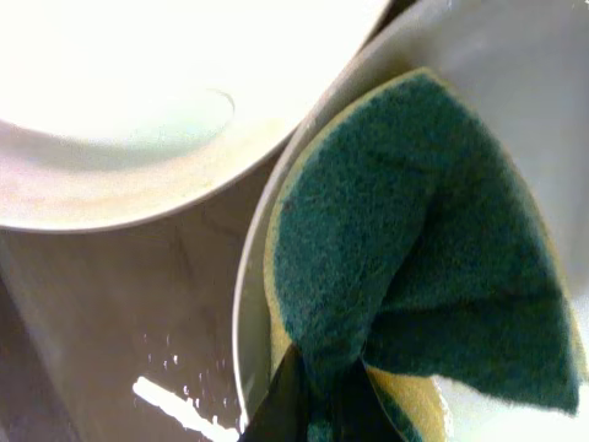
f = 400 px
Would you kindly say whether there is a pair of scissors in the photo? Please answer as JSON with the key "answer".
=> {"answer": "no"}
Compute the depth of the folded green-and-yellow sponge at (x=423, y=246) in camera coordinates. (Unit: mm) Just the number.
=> 96
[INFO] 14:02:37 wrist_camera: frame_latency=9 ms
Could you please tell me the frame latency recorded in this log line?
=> The recorded frame latency is 9 ms.
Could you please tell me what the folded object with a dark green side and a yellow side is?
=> A sponge
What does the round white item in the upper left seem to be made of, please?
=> Glazed ceramic, it seems
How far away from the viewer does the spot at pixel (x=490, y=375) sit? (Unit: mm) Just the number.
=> 104
